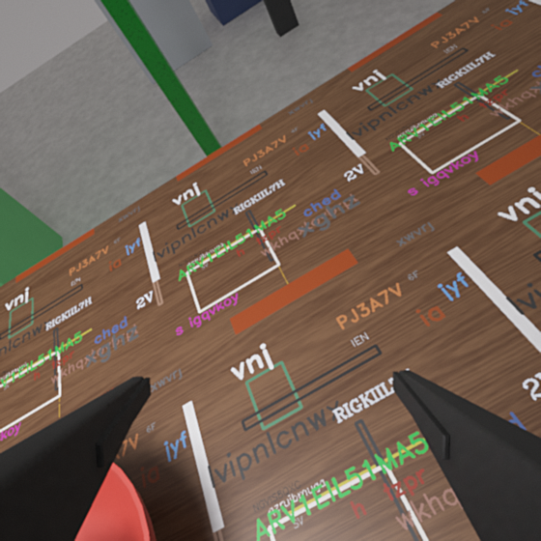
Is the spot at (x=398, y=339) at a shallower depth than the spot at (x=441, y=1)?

Yes

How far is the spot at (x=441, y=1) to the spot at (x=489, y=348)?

2351 millimeters

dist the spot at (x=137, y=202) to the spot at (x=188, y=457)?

294 millimeters

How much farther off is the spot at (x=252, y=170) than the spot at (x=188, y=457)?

143 millimeters

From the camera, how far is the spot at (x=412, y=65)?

433 millimeters

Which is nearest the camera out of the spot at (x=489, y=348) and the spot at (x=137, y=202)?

The spot at (x=489, y=348)

